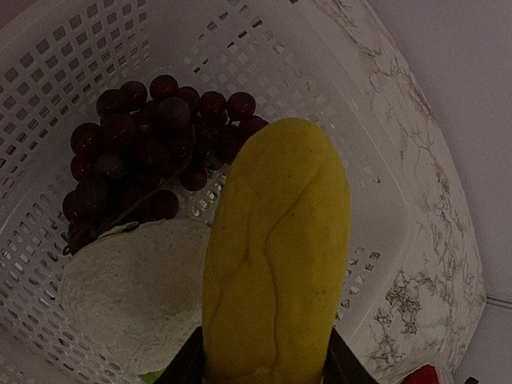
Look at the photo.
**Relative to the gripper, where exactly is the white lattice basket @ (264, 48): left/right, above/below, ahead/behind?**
right 0.1 centimeters / up 10.8 centimeters / forward 11.2 centimeters

